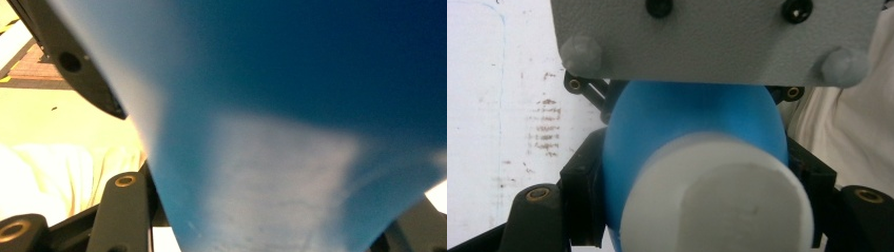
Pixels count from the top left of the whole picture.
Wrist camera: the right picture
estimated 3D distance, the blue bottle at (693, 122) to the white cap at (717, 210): 2.6 centimetres
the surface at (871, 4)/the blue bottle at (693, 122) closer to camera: The surface at (871, 4)
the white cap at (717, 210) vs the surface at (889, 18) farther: The surface at (889, 18)
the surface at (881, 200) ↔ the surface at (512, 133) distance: 35.7 centimetres
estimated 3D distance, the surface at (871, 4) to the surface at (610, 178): 7.6 centimetres
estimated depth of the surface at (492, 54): 31.2 centimetres
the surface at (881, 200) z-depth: 7.1 centimetres
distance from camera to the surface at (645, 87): 8.0 centimetres
